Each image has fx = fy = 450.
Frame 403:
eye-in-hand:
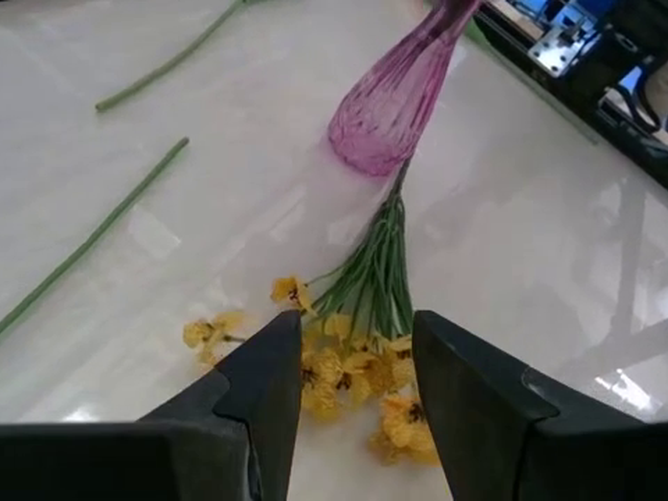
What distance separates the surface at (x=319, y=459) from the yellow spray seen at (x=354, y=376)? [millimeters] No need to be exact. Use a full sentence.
Between the surface at (x=319, y=459) and the yellow spray seen at (x=354, y=376), the distance is 45 millimetres.
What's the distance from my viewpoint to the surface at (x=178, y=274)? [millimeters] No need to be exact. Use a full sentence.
From the viewpoint of this photo, the surface at (x=178, y=274) is 244 millimetres away.
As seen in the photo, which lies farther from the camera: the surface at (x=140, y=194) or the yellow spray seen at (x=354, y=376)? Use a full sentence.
Of the pair the surface at (x=140, y=194) and the yellow spray seen at (x=354, y=376), the one farther out is the surface at (x=140, y=194).
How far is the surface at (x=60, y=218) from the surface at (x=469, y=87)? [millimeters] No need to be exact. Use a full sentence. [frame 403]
The distance of the surface at (x=60, y=218) from the surface at (x=469, y=87) is about 442 millimetres.
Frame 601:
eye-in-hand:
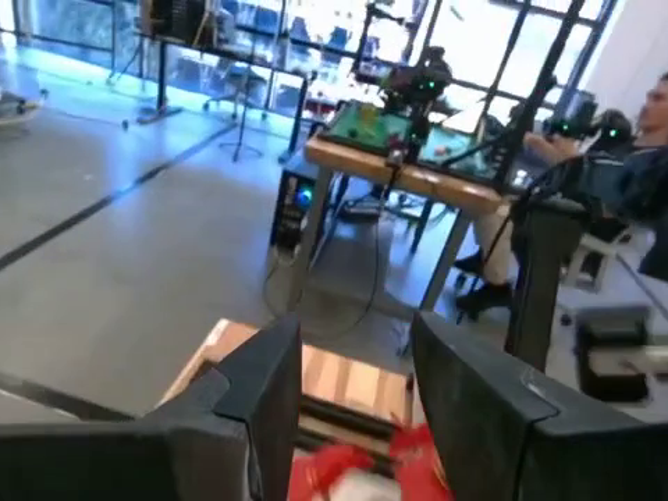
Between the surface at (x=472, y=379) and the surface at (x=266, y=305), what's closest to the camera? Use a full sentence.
Of the two, the surface at (x=472, y=379) and the surface at (x=266, y=305), the one nearest the camera is the surface at (x=472, y=379).
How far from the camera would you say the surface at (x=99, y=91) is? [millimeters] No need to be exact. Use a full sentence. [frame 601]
The estimated depth of the surface at (x=99, y=91) from the camera is 4404 millimetres.
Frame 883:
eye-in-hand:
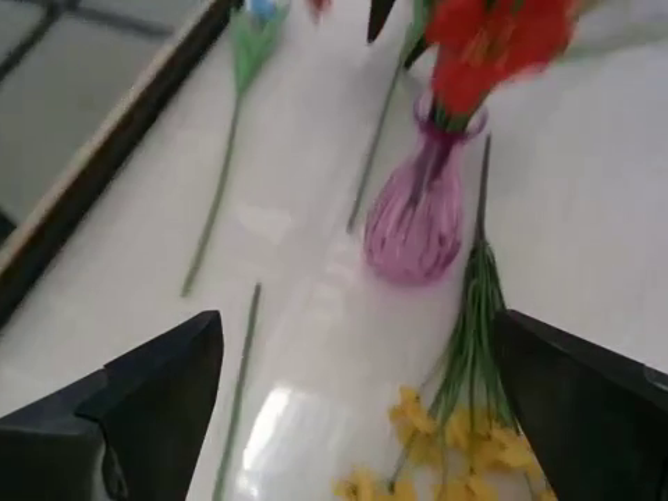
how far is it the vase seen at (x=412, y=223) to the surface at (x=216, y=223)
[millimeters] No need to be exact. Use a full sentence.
The direct distance between the vase seen at (x=412, y=223) and the surface at (x=216, y=223) works out to 157 millimetres.
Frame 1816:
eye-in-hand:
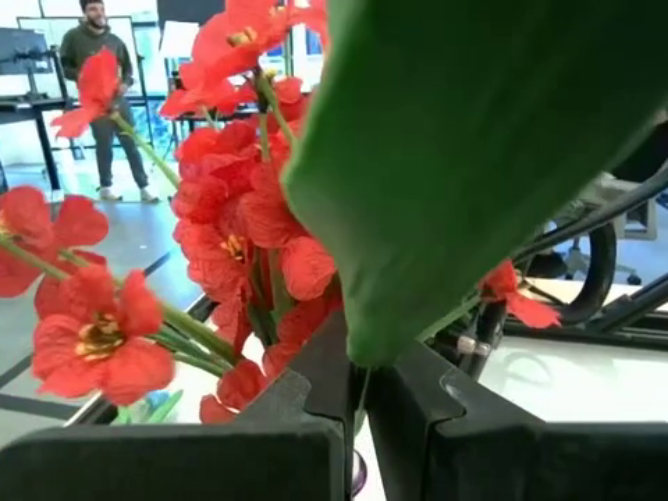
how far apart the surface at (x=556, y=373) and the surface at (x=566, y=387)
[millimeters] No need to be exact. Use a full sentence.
The distance from the surface at (x=556, y=373) to the surface at (x=566, y=387) is 24 millimetres.
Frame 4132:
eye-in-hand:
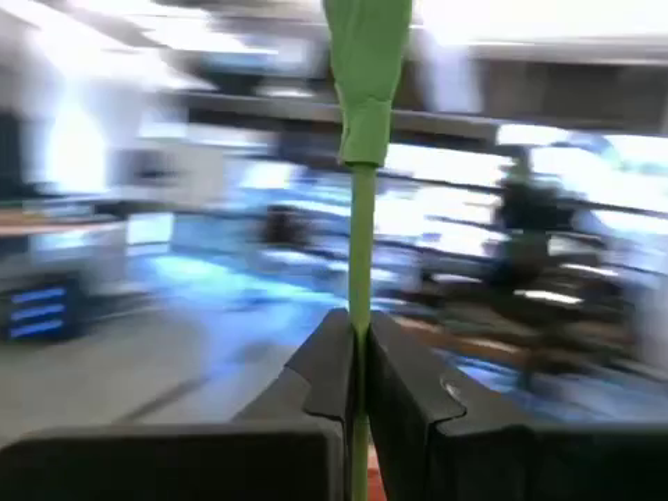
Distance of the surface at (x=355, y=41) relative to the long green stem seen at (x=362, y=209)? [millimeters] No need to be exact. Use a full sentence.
A straight line from the long green stem seen at (x=362, y=209) to the surface at (x=355, y=41) would be 33 millimetres long.
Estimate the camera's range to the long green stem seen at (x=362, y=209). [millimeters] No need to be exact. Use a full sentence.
The camera sees the long green stem seen at (x=362, y=209) at a depth of 94 millimetres.
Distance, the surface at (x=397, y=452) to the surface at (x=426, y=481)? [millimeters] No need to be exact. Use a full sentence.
Between the surface at (x=397, y=452) and the surface at (x=426, y=481), the distance is 13 millimetres.
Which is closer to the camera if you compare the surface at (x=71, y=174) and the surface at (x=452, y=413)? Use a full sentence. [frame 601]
Comparing the surface at (x=71, y=174) with the surface at (x=452, y=413), the nearer to the camera is the surface at (x=452, y=413).
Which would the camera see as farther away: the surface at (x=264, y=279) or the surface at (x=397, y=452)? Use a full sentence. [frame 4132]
Ranking the surface at (x=264, y=279) and the surface at (x=397, y=452) by depth, the farther comes out as the surface at (x=264, y=279).
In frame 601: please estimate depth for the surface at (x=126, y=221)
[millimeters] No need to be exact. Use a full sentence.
The range from the camera to the surface at (x=126, y=221) is 2463 millimetres.
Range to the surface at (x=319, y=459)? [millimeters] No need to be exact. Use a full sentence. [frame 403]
Relative to the camera, the surface at (x=319, y=459) sits at a depth of 222 millimetres.
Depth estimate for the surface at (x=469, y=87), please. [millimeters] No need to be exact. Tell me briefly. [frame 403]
The depth at the surface at (x=469, y=87) is 514 millimetres.
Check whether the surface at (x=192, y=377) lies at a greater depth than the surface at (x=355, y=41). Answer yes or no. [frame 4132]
yes
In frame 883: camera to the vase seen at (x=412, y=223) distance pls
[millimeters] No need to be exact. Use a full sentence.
Measured from the camera, the vase seen at (x=412, y=223) is 285 millimetres away.
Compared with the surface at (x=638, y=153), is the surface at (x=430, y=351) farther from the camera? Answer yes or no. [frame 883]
no
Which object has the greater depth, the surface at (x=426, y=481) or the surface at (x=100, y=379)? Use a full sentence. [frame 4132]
Checking the surface at (x=426, y=481) against the surface at (x=100, y=379), the farther from the camera turns out to be the surface at (x=100, y=379).
